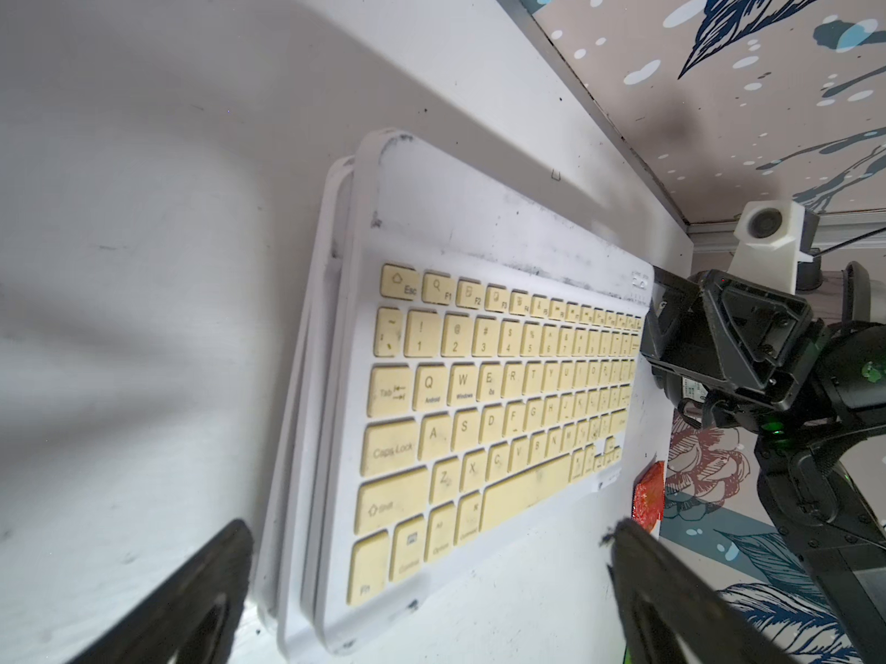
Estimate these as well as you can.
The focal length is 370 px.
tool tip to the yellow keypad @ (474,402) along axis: 5.6 cm
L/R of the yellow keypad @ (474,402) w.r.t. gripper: Right
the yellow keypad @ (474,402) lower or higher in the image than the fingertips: Higher
